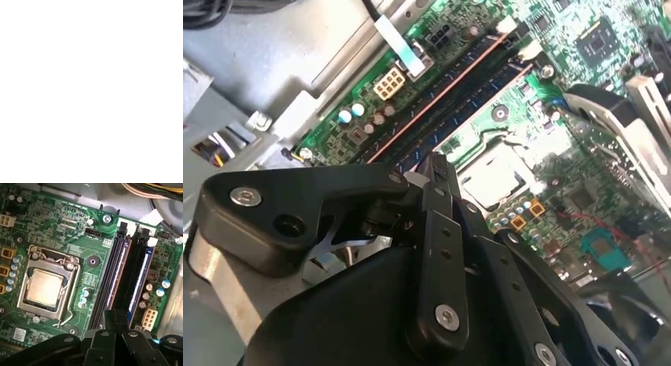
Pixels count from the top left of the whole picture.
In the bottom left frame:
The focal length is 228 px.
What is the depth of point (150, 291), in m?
0.217
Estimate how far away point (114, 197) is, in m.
0.225
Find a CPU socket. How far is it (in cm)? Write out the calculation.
Position in the image: (47, 287)
Endpoints: (42, 316), (56, 252)
Span in the image = sqrt((56 - 42)^2 + (316 - 252)^2) = 66 px
Actual span: about 6.5 cm
Depth = focal length * actual span / span in the image = 228 * 6.5 / 66 = 22.5 cm
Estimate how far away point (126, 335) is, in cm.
11.8
